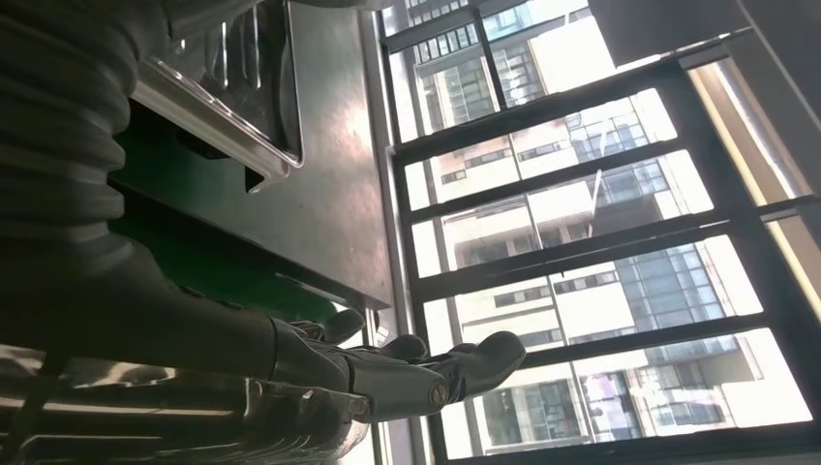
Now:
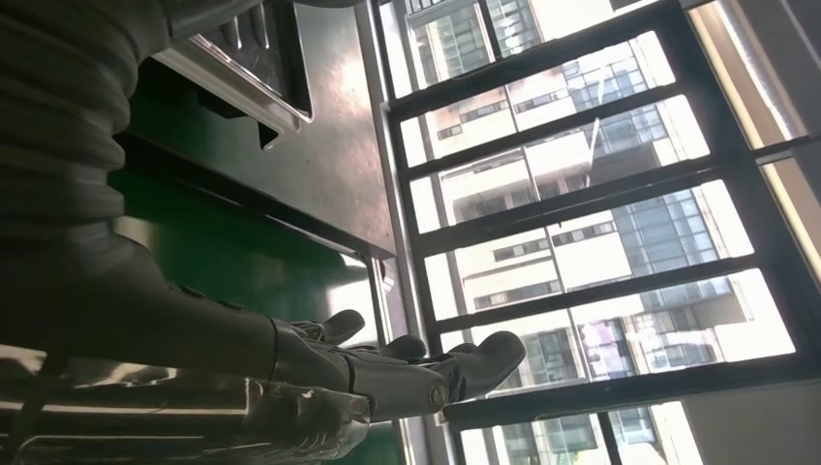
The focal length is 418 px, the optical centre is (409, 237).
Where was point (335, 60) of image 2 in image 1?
[338, 104]
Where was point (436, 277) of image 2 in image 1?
[434, 323]
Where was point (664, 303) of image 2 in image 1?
[669, 357]
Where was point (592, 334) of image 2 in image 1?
[594, 387]
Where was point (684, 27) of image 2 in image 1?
[684, 86]
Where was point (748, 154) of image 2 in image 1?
[752, 210]
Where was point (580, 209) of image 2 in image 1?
[582, 260]
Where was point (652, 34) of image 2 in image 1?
[652, 91]
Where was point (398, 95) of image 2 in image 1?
[404, 140]
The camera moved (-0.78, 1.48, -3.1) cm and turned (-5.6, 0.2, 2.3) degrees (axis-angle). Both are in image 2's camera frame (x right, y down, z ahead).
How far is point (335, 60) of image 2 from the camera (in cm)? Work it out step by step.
In image 1: (338, 104)
Lens distortion: small
Corrected for the turn = (338, 104) rotated by (5.6, -0.2, -2.3) degrees = (328, 60)
Shift in x = 328 - 335 = -7 px, too small to triangulate
Depth by eye ≈ 75.4 cm
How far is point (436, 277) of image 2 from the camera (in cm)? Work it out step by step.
In image 1: (434, 323)
Lens distortion: small
Corrected for the turn = (434, 323) rotated by (5.6, -0.2, -2.3) degrees = (435, 280)
Shift in y = 280 - 277 = 3 px, too small to triangulate
Depth by eye ≈ 310.4 cm
